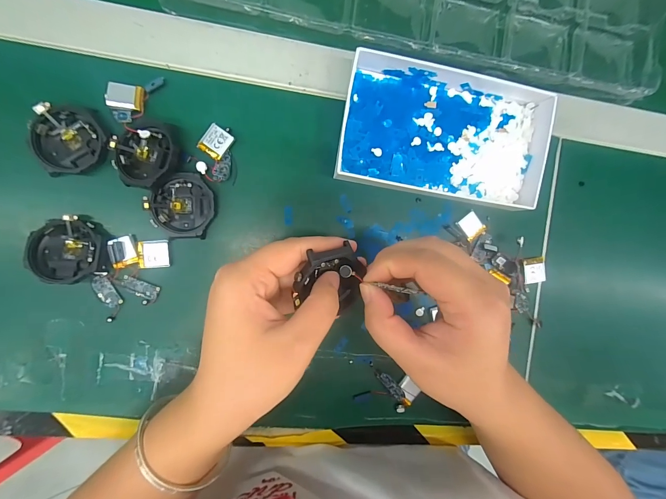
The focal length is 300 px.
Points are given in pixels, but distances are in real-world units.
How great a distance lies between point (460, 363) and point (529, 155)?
0.21 meters

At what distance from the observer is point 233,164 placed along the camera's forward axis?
0.826 feet

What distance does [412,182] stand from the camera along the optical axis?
0.880ft

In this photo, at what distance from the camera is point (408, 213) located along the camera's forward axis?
272 millimetres

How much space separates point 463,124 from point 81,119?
0.31m

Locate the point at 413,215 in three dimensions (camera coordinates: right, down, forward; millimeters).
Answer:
(73, -31, 274)

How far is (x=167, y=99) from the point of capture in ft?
0.79

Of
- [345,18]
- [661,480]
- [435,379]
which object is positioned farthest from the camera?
[661,480]

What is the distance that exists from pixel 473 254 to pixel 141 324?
294 millimetres

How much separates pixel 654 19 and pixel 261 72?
365 millimetres

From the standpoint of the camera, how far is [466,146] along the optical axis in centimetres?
26.7

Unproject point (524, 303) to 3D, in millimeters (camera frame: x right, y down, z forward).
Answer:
(179, 51, 283)

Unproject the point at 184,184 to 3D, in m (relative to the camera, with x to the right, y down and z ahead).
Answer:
(-0.119, -0.052, 0.244)

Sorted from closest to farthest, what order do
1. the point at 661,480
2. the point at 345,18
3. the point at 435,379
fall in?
the point at 435,379
the point at 345,18
the point at 661,480

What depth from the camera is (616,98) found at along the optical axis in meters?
0.29

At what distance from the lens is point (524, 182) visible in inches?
10.71

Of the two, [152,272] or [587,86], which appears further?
[587,86]

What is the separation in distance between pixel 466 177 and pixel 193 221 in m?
0.24

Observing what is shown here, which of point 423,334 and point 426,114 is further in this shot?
point 426,114

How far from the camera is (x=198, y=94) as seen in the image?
245 mm

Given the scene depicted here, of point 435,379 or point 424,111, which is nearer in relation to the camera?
point 435,379

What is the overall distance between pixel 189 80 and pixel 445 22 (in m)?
0.23

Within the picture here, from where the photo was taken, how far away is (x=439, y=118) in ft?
0.86
